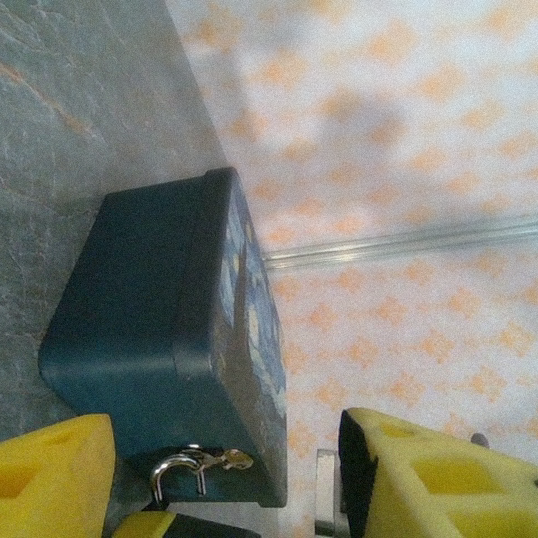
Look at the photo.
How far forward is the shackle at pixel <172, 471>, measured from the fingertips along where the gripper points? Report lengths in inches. 3.3
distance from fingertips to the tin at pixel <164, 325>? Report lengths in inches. 3.0
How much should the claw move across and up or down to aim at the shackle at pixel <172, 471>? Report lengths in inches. left: 1.2 and down: 4.5
